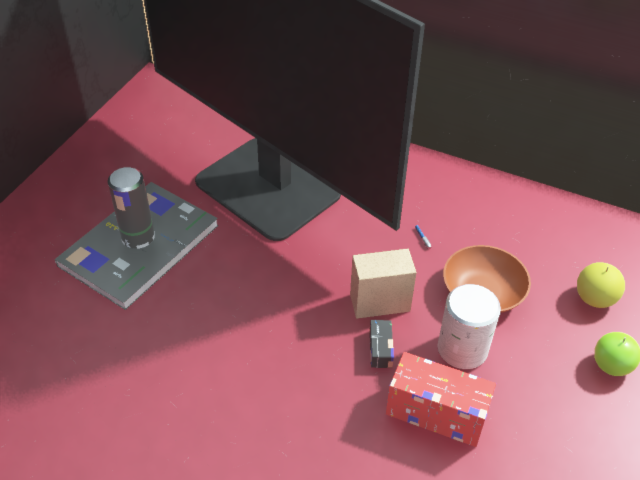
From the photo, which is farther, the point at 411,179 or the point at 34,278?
the point at 411,179

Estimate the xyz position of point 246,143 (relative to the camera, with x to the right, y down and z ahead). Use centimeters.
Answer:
(-13.4, -17.6, 149.2)

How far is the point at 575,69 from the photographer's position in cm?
147.8

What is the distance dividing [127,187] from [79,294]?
0.630 ft

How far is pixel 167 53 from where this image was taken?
1411 millimetres

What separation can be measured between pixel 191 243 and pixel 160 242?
4.9 centimetres

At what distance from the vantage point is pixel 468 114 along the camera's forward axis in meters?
1.649

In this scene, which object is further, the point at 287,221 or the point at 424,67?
the point at 424,67

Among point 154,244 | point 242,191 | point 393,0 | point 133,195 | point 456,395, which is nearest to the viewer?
point 456,395

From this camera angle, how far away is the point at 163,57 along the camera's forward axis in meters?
1.428

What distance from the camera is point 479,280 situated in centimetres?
128.6

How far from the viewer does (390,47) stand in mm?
1013

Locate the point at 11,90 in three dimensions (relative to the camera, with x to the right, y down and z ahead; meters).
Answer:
(-0.501, -0.243, 1.327)

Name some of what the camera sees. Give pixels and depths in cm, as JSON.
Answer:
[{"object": "box", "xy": [439, 398], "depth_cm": 106.0}]

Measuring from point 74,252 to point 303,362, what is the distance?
0.414 metres

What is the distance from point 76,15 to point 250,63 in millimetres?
377

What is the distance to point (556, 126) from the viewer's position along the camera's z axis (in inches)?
62.10

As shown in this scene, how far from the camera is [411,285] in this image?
1.200 metres
